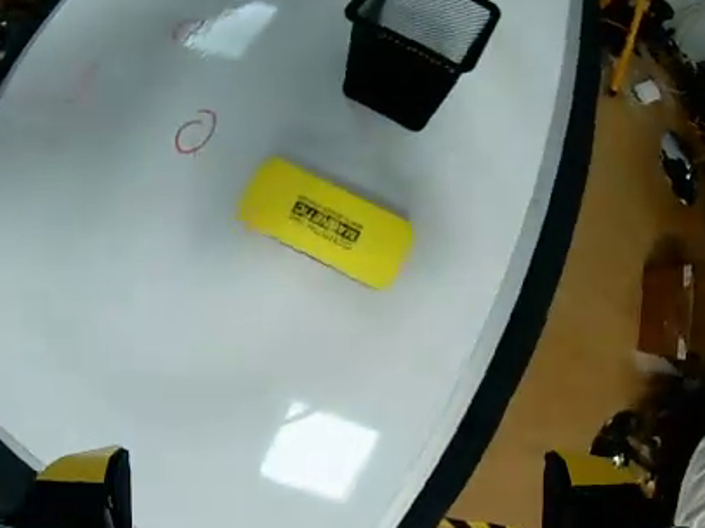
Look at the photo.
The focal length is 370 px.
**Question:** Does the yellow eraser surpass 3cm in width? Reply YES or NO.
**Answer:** YES.

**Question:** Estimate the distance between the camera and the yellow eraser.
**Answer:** 23.1cm.

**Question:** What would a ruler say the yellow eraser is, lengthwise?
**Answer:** 11.3cm.

